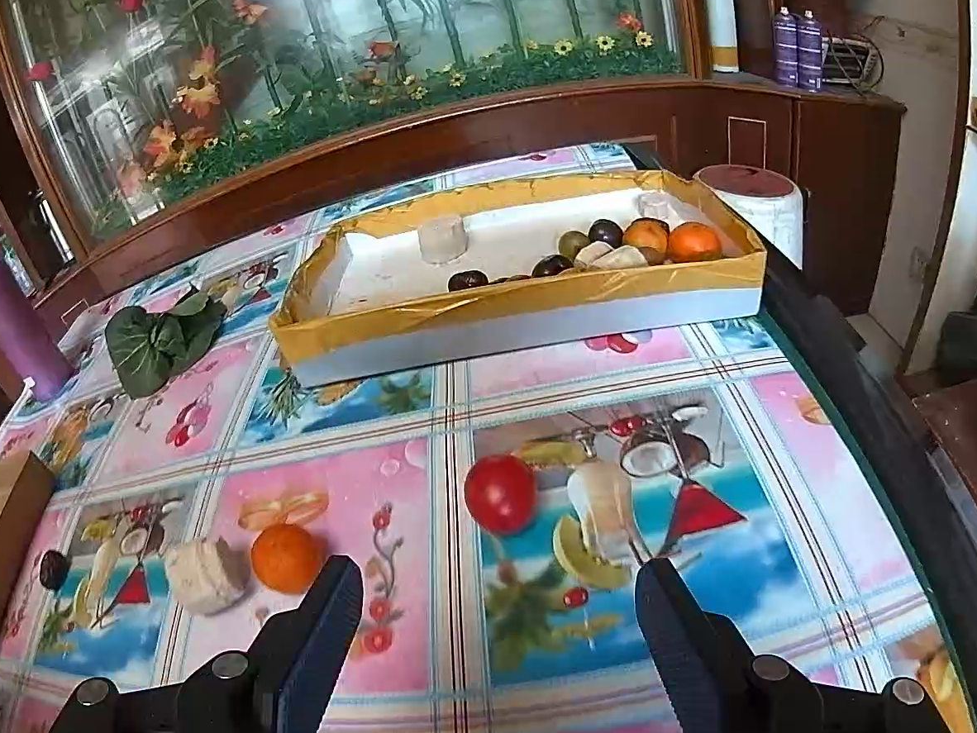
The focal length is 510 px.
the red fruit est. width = 2.9 cm.
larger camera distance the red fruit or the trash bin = The trash bin.
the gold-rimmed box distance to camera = 26.4 cm.
